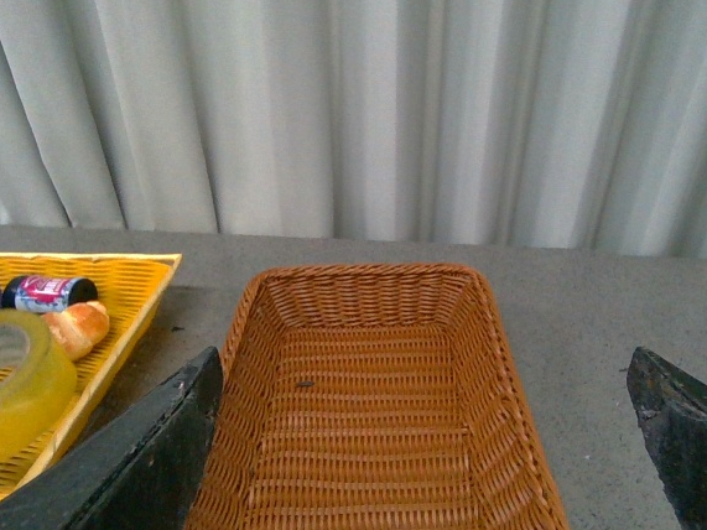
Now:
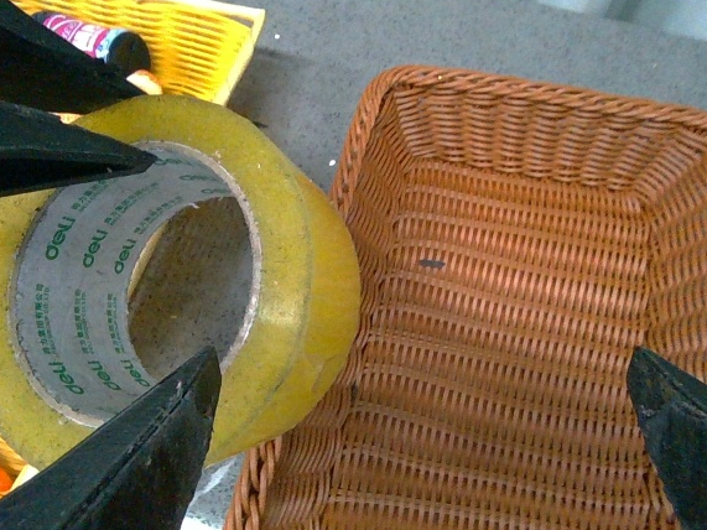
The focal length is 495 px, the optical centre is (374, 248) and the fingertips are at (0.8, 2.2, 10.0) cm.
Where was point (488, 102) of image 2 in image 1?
[328, 281]
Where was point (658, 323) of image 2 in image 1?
[462, 390]
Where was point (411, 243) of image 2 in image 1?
[290, 375]
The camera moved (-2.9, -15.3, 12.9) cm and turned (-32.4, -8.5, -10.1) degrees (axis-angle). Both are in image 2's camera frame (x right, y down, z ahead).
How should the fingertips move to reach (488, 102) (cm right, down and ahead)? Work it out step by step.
Match in image 1: (328, 281)
Lens distortion: small
Corrected for the turn = (328, 281) rotated by (32.4, 8.5, 10.1) degrees = (424, -24)
Parallax in y = -24 - 102 = -126 px
Pixels from centre = -24 - 248 = -272 px
Depth = (focal length · move down - pixels from centre · move ahead) / parallax = (495 · (-15.3) - (-272) · 12.9) / (-126) = (-7573.5 - (-3508.8)) / (-126) = -4064.7 / (-126) = 32.3 cm
Right of the camera = (x - centre x) · depth / focal length = (488 - 374) · 32.3 / 495 = 7.4 cm
Down from the camera = (y - centre y) · depth / focal length = (102 - 248) · 32.3 / 495 = -9.5 cm
Offset = (right, down, depth) - fingertips = (7.4, -9.5, 32.3) - (0.8, 2.2, 10.0) = (6.6, -11.7, 22.3) cm
Between the fingers? no
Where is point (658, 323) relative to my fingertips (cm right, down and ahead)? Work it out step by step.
Match in image 1: (462, 390)
Lens distortion: small
Corrected for the turn = (462, 390) rotated by (32.4, 8.5, 10.1) degrees = (539, 124)
Parallax in y = 124 - 323 = -199 px
Pixels from centre = 124 - 248 = -124 px
Depth = (focal length · move down - pixels from centre · move ahead) / parallax = (495 · (-15.3) - (-124) · 12.9) / (-199) = (-7573.5 - (-1599.6)) / (-199) = -5973.9 / (-199) = 30.0 cm
Right of the camera = (x - centre x) · depth / focal length = (658 - 374) · 30.0 / 495 = 17.2 cm
Down from the camera = (y - centre y) · depth / focal length = (323 - 248) · 30.0 / 495 = 4.5 cm
Offset = (right, down, depth) - fingertips = (17.2, 4.5, 30.0) - (0.8, 2.2, 10.0) = (16.4, 2.3, 20.0) cm
Between the fingers? no
